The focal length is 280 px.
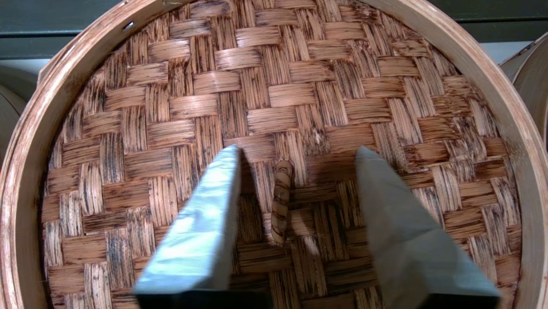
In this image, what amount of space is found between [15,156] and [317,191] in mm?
145

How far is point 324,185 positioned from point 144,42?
0.12 meters

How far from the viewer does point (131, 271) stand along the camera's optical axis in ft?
0.43

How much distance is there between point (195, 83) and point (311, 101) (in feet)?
0.20

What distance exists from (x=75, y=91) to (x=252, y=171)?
0.333 feet

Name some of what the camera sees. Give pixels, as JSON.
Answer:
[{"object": "bamboo steamer lid", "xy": [299, 86]}]

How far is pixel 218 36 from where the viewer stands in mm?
152

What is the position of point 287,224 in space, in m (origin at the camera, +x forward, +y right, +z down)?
(0.136, 0.006, 0.034)

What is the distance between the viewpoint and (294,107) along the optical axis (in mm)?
147

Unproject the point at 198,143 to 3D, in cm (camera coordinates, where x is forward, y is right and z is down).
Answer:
(14.1, -3.9, -0.6)

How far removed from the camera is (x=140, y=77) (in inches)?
5.73

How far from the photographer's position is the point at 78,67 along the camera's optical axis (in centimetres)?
13.9

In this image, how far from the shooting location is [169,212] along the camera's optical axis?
134 millimetres

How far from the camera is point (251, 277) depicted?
0.13 metres

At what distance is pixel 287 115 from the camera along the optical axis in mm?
146
